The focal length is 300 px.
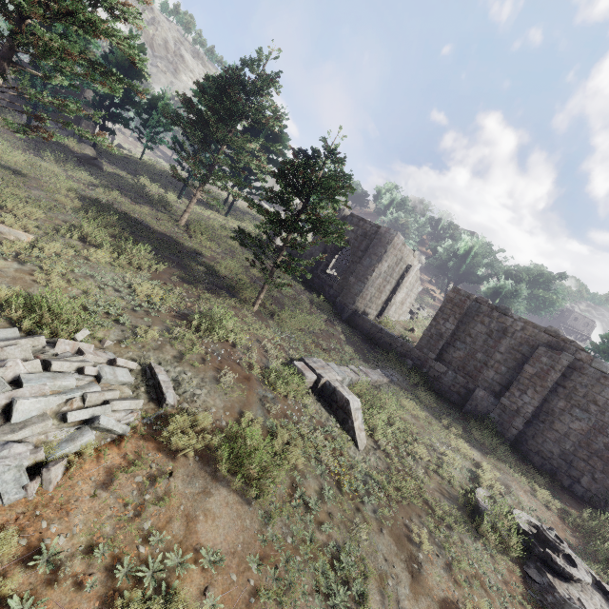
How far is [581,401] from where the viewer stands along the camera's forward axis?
13.8 meters

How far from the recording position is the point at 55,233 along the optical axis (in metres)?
10.1

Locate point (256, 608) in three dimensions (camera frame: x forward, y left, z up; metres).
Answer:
(4.48, 0.71, -4.47)

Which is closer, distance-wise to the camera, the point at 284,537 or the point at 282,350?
the point at 284,537

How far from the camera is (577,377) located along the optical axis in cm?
1401

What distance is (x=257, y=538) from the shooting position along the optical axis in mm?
5324

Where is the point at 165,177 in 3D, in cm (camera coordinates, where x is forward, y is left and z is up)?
(3450, 1579, 1439)

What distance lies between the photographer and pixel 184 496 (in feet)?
17.1

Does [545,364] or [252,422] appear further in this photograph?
[545,364]

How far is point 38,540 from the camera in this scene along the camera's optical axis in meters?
3.89

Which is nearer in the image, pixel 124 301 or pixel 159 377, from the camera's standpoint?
pixel 159 377

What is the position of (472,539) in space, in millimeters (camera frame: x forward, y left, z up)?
(8312, -4585, -6403)

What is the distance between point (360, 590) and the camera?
18.3ft

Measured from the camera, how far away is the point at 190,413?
6574 mm

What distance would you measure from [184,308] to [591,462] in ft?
59.2

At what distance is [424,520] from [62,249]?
42.5ft

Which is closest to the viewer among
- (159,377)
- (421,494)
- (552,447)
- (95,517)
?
(95,517)

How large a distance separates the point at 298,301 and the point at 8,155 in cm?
1527

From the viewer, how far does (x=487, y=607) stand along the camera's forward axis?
644cm

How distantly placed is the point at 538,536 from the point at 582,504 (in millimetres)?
6153

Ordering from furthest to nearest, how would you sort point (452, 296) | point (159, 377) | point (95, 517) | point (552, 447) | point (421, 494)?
point (452, 296)
point (552, 447)
point (421, 494)
point (159, 377)
point (95, 517)

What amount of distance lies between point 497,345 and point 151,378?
16.5m

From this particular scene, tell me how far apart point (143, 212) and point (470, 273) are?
52.0 meters
